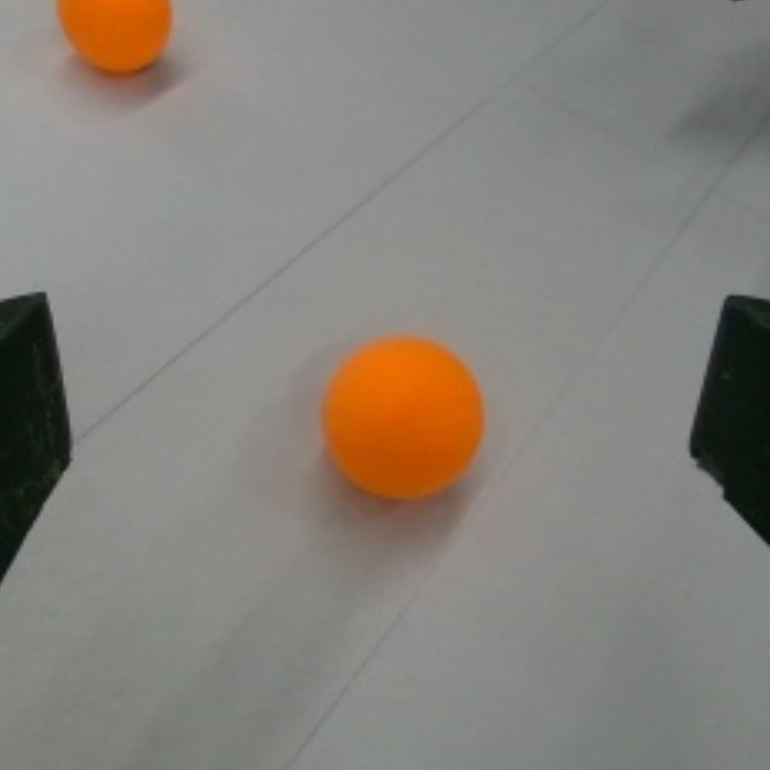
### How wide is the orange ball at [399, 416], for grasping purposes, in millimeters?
38

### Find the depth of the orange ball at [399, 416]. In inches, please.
6

